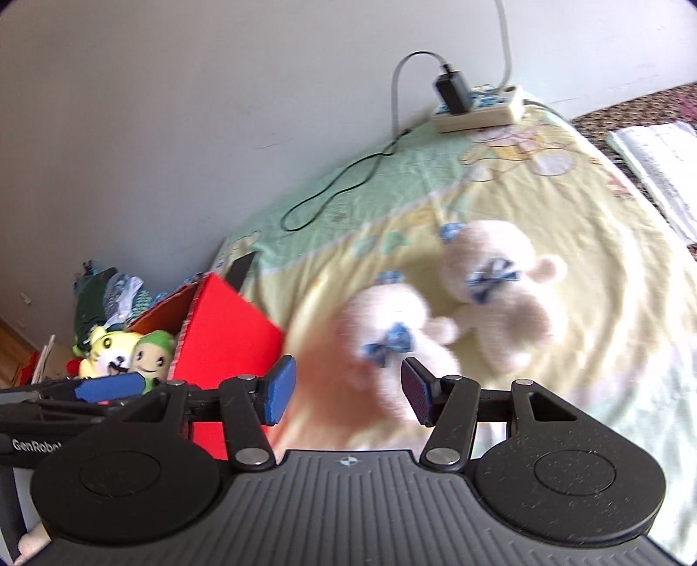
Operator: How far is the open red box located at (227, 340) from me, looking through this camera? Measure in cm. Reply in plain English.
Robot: Somewhere near 32.2 cm.
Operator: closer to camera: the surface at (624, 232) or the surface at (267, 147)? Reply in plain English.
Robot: The surface at (624, 232) sits closer.
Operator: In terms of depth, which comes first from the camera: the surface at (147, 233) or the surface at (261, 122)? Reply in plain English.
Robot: The surface at (261, 122) is nearer the lens.
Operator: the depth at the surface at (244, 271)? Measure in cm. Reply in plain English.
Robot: Its depth is about 57.8 cm.
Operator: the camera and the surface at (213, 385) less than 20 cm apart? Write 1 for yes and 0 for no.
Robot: 0
